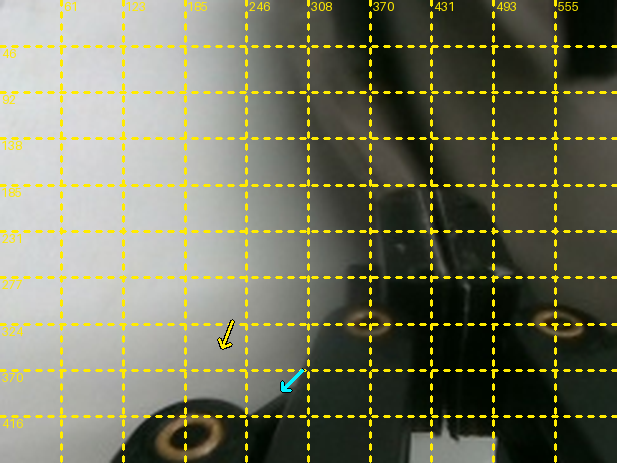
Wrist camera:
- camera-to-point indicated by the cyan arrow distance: 12.7 cm
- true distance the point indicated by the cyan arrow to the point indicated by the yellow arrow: 1.7 cm
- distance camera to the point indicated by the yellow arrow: 12.9 cm
